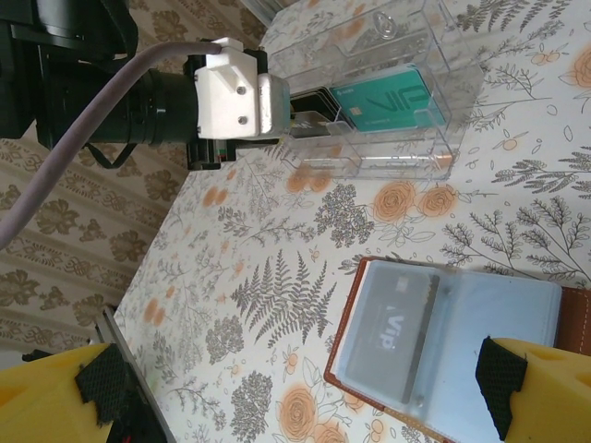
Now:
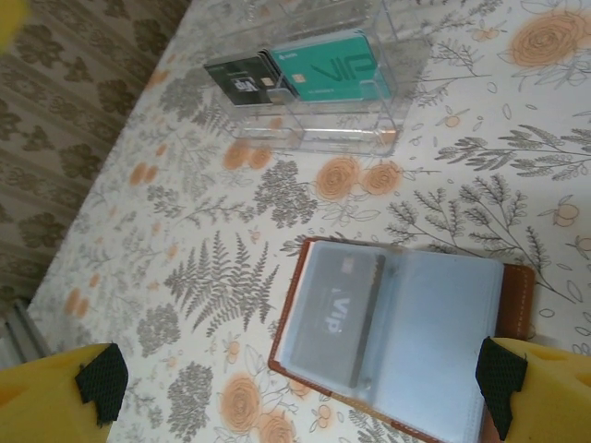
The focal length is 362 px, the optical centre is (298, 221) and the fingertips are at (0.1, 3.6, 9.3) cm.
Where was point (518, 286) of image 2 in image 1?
[578, 310]
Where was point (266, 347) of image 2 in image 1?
[322, 360]
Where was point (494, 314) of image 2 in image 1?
[551, 337]
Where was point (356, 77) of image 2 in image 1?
[411, 107]
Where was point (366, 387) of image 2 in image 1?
[418, 404]
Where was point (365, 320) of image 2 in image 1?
[418, 338]
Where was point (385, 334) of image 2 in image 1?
[439, 353]
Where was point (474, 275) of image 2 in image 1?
[530, 297]
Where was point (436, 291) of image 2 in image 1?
[490, 311]
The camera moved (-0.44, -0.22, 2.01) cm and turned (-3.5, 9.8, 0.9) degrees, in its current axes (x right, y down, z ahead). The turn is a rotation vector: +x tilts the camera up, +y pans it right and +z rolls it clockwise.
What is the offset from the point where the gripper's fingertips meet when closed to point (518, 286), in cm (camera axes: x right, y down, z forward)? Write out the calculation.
In image 1: (578, 310)
Lens distortion: small
Without the rotation = (578, 310) rotated by (3.5, -9.8, -0.9) degrees = (488, 275)
Parallax in x = 488 - 518 = -30 px
Pixels from centre = 488 - 298 = 190 px
Depth = (focal length × move right - pixels from centre × move ahead) / parallax = (362 × (-0.44) - 190 × 2.01) / (-30) = (-159.28 - 381.9) / (-30) = -541.18 / (-30) = 18.0 cm
Right of the camera ≈ 11.1 cm
Down from the camera ≈ 3.3 cm
From the fingertips = (right, down, depth) - fingertips = (11.1, 3.3, 18.0) - (0.1, 3.6, 9.3) = (11.0, -0.3, 8.7) cm
Would the fingertips close on that exact spot? no
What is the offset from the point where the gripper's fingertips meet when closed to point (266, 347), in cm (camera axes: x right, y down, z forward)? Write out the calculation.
In image 1: (322, 360)
Lens distortion: small
Without the rotation = (322, 360) rotated by (3.5, -9.8, -0.9) degrees = (262, 336)
Parallax in y = 336 - 347 = -11 px
Pixels from centre = 336 - 221 = 115 px
Depth = (focal length × move down - pixels from centre × move ahead) / parallax = (362 × (-0.22) - 115 × 2.01) / (-11) = (-79.64 - 231.15) / (-11) = -310.79 / (-11) = 28.3 cm
Right of the camera = (x - centre x) × depth / focal length = (266 - 298) × 28.3 / 362 = -2.5 cm
Down from the camera = (y - centre y) × depth / focal length = (347 - 221) × 28.3 / 362 = 9.9 cm
From the fingertips = (right, down, depth) - fingertips = (-2.5, 9.9, 28.3) - (0.1, 3.6, 9.3) = (-2.6, 6.3, 19.0) cm
Would the fingertips close on that exact spot? no
